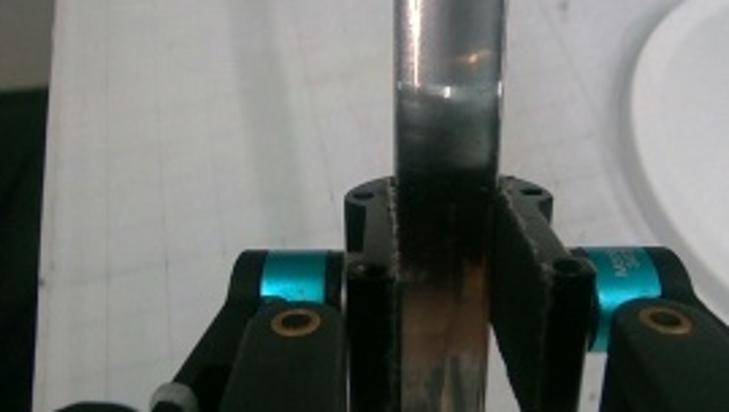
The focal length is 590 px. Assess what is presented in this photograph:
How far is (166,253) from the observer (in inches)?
9.49

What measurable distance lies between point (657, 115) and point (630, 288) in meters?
0.205

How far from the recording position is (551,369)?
0.240ft

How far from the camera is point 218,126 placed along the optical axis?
0.271 metres

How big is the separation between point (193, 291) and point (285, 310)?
173mm

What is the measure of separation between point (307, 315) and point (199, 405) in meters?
0.015

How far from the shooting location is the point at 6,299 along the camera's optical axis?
362mm

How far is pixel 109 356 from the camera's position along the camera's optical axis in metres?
0.222

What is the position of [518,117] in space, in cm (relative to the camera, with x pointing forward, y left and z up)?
(26.6, -7.0, 4.0)

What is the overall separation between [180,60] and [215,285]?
0.122m

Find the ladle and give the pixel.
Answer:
(453, 153)

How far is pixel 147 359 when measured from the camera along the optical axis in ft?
0.723

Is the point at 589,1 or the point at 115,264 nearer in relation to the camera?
the point at 115,264

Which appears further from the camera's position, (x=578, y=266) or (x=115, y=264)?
(x=115, y=264)

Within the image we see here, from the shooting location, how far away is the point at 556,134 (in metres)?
0.260

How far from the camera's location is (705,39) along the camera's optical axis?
26.8 cm

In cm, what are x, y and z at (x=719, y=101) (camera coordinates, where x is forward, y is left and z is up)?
(25.1, -15.5, 4.5)

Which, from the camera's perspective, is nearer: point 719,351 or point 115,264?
point 719,351
